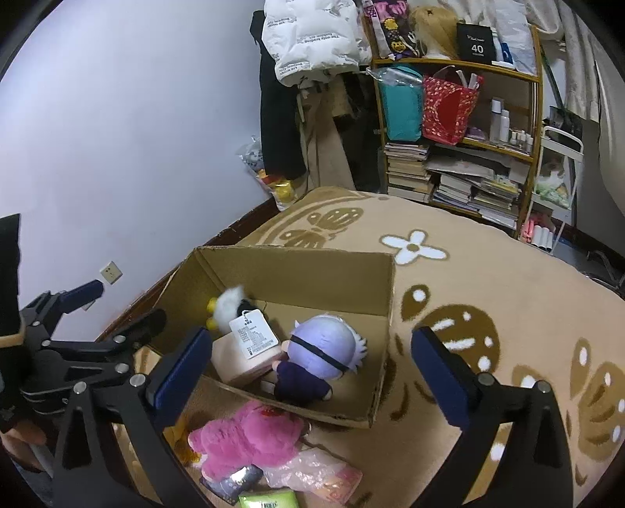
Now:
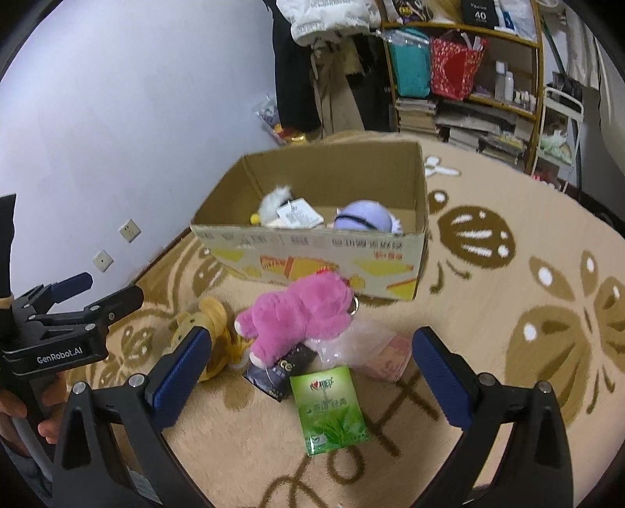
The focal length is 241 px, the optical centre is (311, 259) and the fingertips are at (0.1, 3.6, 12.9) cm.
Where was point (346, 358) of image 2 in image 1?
[292, 485]
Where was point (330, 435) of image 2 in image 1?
out of view
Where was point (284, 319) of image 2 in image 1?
[228, 452]
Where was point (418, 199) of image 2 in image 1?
[389, 309]
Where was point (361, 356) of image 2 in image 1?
[306, 484]
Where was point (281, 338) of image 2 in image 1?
[227, 465]
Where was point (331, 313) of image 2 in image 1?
[276, 449]
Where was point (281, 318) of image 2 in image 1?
[225, 451]
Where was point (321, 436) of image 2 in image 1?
out of view
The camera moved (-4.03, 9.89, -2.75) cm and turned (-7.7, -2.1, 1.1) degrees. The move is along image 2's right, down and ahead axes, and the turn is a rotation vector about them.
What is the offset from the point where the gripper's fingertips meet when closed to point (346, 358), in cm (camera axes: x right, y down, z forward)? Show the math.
In image 1: (292, 485)
Lens distortion: too large to triangulate
Estimated depth ≈ 20.3 cm
Right of the camera ≈ 3.1 cm
Down from the camera ≈ 9.0 cm
Offset = (right, down, depth) - fingertips = (3.1, 9.0, 20.3) - (0.1, 3.6, 12.9) = (3.0, 5.4, 7.4) cm
Between the fingers? no
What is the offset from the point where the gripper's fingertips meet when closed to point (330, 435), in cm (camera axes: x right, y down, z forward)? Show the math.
In image 1: out of view, so can't triangulate
Estimated depth ≈ 15.6 cm
Right of the camera ≈ 1.5 cm
Down from the camera ≈ 14.2 cm
Offset = (right, down, depth) - fingertips = (1.5, 14.2, 15.6) - (0.1, 3.6, 12.9) = (1.4, 10.6, 2.7) cm
Between the fingers? no
